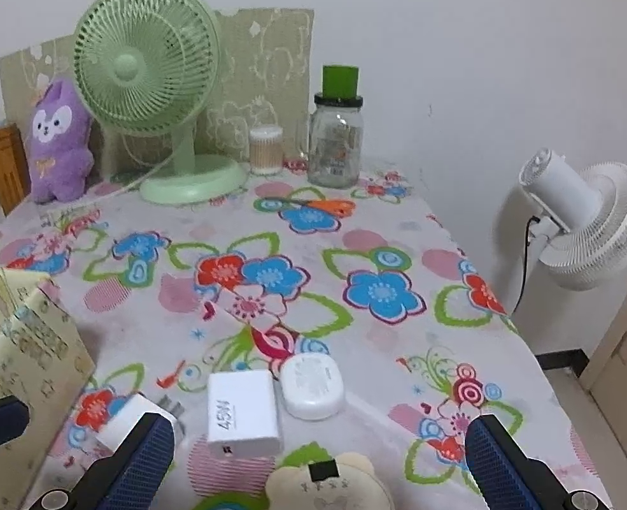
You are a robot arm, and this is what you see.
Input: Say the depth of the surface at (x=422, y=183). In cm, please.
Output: Approximately 76.6 cm.
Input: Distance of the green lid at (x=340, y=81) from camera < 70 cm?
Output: yes
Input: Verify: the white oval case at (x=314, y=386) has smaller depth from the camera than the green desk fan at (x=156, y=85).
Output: yes
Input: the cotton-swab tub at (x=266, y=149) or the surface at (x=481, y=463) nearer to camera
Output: the surface at (x=481, y=463)
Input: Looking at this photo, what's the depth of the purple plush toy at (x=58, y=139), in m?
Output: I'd say 0.529 m.
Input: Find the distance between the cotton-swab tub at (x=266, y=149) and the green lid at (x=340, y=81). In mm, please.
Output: About 169 mm.
